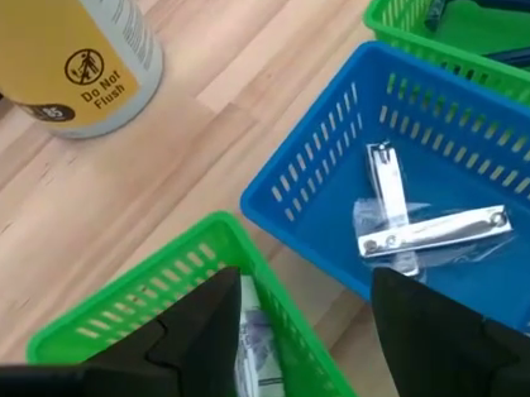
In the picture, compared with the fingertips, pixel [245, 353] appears lower.
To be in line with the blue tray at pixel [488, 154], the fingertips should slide 10 centimeters right.
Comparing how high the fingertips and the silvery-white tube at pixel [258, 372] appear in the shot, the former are higher.
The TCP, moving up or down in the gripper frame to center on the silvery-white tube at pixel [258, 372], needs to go 8 centimeters down.
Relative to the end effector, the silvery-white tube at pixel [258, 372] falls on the left.
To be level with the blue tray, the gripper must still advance 11 centimeters.
